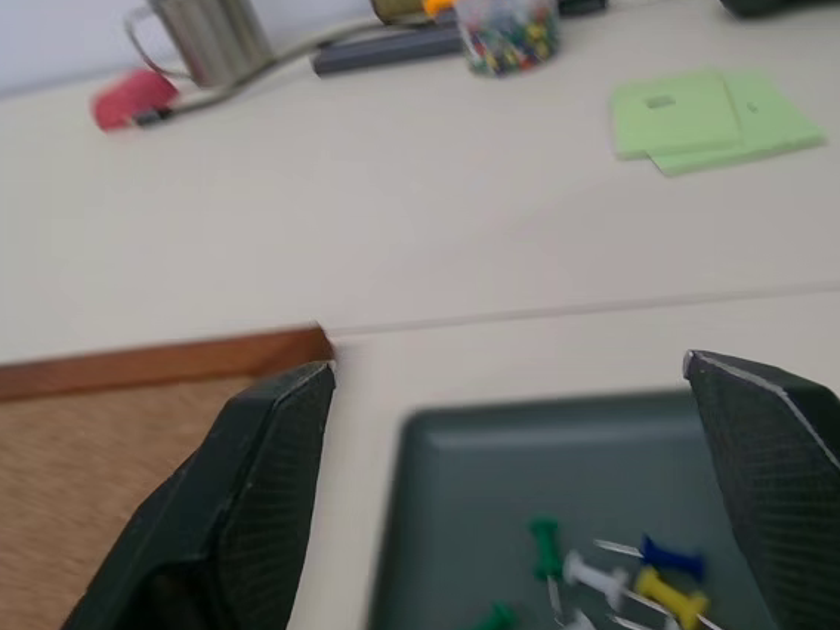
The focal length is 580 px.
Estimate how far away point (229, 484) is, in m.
0.063
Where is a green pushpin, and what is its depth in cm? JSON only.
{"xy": [543, 528], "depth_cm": 14.0}
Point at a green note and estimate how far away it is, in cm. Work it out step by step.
Pixel: (675, 114)
Edges: (615, 121), (730, 106)
Size in the image = sqrt((730 - 615)**2 + (121 - 106)**2) = 116 px
Actual size ~ 5.3 cm
Distance = focal length * actual size / size in the image = 580 * 5.3 / 116 = 26.5 cm
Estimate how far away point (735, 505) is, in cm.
8.7
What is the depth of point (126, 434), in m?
0.181
